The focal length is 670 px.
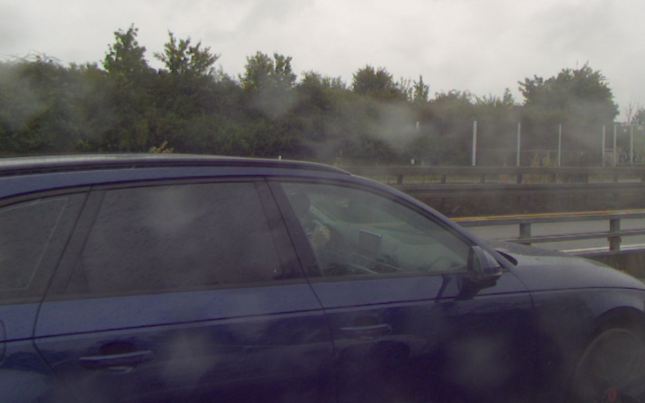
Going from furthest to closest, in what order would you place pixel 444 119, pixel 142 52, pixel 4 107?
pixel 444 119 > pixel 142 52 > pixel 4 107

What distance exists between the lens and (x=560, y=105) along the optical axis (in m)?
53.5

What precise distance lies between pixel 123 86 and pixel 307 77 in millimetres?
12776

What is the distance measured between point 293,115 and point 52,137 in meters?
14.7

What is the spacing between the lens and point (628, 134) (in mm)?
53762

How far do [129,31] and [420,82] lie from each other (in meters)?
24.5

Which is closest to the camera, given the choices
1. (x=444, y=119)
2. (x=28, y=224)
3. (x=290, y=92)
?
(x=28, y=224)

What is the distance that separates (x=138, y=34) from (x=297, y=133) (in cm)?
1123

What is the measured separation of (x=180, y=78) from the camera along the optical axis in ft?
132

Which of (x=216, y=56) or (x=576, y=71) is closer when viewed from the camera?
(x=216, y=56)

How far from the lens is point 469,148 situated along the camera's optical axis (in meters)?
47.7

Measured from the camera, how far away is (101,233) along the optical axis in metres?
2.39

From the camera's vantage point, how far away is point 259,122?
41631 millimetres

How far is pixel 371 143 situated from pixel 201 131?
12.2 metres

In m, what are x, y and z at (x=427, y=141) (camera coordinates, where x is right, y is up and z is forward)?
(7.33, 4.11, 47.00)

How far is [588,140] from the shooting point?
5210cm

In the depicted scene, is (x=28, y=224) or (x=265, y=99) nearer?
(x=28, y=224)

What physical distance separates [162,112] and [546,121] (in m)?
28.5

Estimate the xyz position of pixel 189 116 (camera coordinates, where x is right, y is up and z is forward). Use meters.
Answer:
(-8.19, 5.03, 40.62)

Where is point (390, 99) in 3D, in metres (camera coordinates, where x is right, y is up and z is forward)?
(5.33, 7.72, 52.30)

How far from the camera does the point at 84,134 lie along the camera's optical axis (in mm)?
35831

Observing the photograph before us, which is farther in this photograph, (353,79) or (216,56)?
(353,79)

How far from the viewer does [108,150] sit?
120 ft
